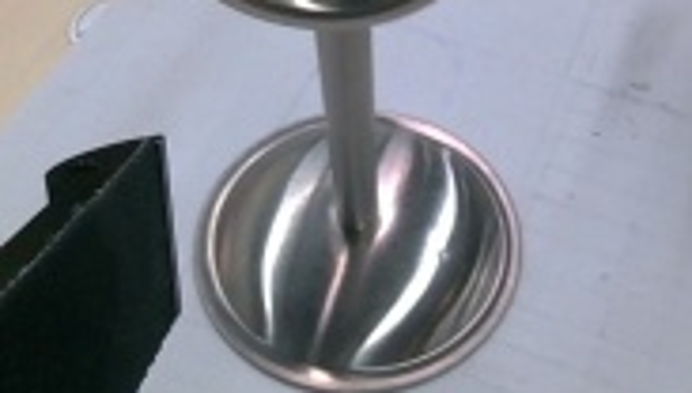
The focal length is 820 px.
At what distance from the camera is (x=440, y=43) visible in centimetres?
45.1

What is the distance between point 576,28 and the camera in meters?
0.456

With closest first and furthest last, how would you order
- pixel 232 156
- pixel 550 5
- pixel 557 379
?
pixel 557 379, pixel 232 156, pixel 550 5

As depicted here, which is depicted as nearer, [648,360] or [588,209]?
[648,360]

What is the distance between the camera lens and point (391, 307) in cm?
35.7

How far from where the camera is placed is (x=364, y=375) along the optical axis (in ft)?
1.129

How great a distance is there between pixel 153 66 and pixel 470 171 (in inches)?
7.17

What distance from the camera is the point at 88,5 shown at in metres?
0.479

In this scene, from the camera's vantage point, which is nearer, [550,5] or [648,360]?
[648,360]

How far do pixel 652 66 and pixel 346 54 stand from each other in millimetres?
235

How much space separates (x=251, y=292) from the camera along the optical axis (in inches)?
14.36

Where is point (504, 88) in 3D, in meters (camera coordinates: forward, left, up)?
(0.433, -0.086, 0.058)

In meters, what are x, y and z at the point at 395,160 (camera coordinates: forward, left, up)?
(0.399, -0.025, 0.018)

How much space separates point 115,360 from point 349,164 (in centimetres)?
25.0

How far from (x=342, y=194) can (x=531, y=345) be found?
0.341ft

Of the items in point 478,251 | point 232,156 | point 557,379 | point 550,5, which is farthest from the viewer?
point 550,5

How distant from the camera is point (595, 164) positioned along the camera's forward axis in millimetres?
403

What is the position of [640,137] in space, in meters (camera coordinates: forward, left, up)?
(0.412, -0.152, 0.030)

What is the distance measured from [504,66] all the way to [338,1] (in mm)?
220

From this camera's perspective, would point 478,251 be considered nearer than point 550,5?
Yes

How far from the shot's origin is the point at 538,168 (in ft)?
1.323

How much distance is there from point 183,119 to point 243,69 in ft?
0.143

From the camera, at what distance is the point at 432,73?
44.0 centimetres
